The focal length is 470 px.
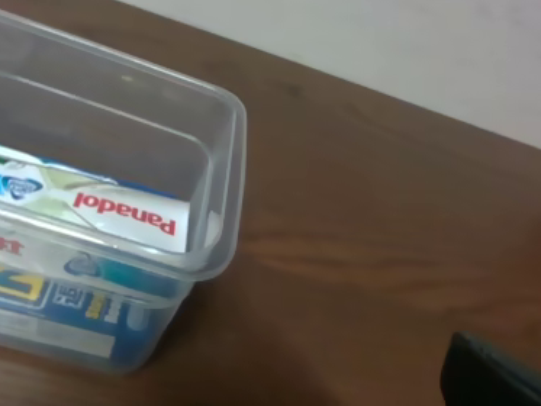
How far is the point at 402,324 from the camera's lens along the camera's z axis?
0.33 metres

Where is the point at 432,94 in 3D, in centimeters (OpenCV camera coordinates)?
(20.3, -13.7, 62.4)

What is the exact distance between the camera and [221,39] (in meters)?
0.55

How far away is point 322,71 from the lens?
597mm

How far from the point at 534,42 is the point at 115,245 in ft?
1.96

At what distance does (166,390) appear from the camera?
224 mm

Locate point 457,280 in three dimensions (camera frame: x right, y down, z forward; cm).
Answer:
(14.3, 6.0, 38.7)

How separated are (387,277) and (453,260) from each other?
0.270 feet

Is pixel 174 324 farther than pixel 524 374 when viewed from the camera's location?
Yes

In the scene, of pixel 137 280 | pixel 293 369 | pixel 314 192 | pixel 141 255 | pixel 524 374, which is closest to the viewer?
pixel 524 374

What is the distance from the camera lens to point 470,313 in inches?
14.31

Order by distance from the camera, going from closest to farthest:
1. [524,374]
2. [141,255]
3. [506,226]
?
[524,374]
[141,255]
[506,226]

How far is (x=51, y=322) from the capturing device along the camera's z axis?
0.19m

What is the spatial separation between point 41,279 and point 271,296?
147 millimetres

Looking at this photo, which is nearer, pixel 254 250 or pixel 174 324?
pixel 174 324

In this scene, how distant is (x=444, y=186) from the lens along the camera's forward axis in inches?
19.63

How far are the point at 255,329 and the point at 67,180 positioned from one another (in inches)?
5.31

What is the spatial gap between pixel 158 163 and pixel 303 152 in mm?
191

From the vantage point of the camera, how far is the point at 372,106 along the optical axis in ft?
1.89

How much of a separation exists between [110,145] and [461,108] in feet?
1.67

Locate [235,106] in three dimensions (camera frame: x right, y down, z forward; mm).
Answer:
(-19, -50, 243)

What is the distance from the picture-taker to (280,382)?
255 millimetres

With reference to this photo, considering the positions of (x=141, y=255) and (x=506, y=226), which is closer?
(x=141, y=255)
